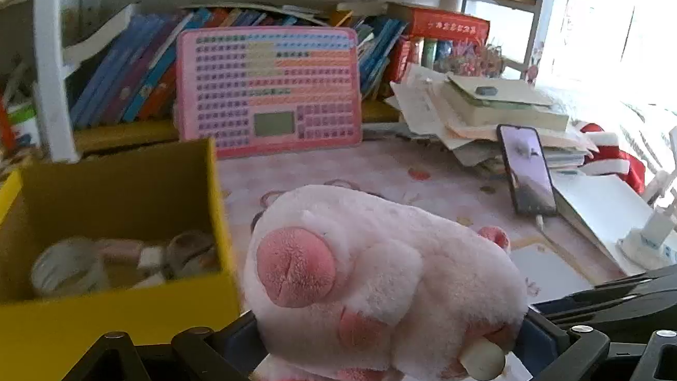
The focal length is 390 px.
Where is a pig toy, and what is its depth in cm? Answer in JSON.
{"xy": [385, 272], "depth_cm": 10.5}
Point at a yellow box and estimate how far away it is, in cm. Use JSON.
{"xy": [105, 272], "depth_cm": 29.3}
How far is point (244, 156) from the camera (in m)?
0.580
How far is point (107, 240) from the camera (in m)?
0.338
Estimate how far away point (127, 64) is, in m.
0.502
